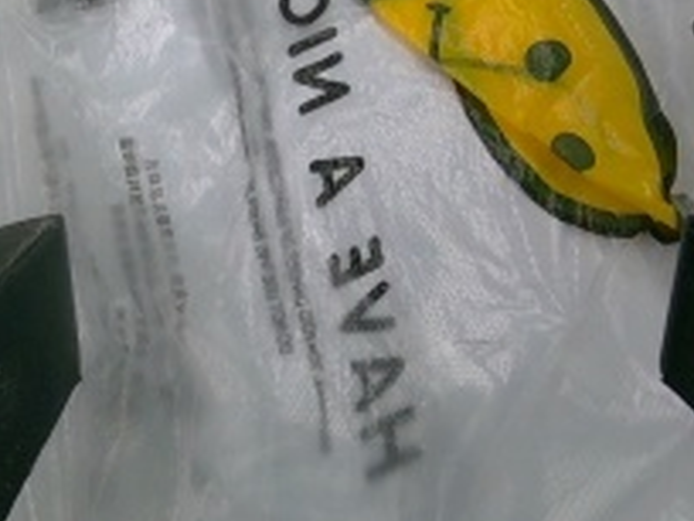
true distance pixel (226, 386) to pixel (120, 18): 10 centimeters
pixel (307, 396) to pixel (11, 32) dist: 12 centimeters
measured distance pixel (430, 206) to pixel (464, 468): 6 centimeters
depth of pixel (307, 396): 18 centimeters
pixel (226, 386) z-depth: 18 centimeters
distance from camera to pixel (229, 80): 19 centimeters
